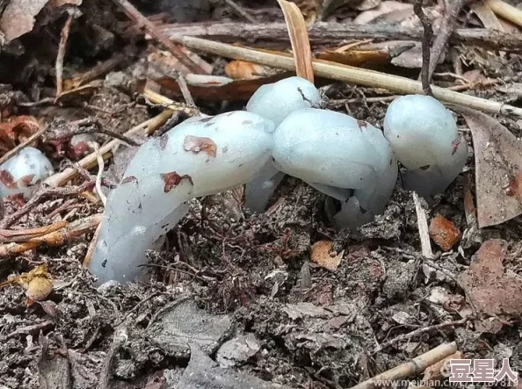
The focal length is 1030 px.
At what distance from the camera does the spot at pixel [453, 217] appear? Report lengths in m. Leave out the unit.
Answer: 0.183
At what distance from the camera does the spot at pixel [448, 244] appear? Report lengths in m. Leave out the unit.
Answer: 0.177
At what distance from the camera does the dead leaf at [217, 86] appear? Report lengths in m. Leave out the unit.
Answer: 0.210
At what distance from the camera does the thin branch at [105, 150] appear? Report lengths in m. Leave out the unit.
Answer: 0.204
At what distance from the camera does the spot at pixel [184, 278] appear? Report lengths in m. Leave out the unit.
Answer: 0.174
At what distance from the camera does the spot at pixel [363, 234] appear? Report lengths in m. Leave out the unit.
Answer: 0.177
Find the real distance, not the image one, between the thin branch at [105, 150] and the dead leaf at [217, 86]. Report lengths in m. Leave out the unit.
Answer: 0.026
